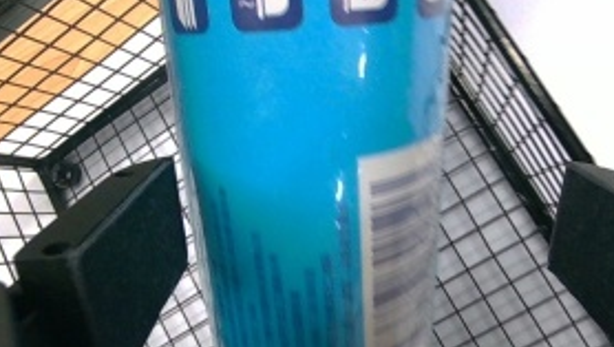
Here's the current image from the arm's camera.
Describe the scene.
A shiny blue cylindrical container with a barcode label stands between two dark gripper jaws. Behind it is a black wire mesh basket, with white and wood-coloured surfaces visible beyond.

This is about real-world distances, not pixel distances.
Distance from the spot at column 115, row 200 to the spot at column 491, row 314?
16.8 centimetres

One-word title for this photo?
Grasping

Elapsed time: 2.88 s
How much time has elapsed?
2.88 seconds have elapsed.

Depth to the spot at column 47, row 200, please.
26.4 centimetres

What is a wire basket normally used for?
Holding or storing items

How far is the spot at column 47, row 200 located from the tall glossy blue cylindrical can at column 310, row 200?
22.5 centimetres

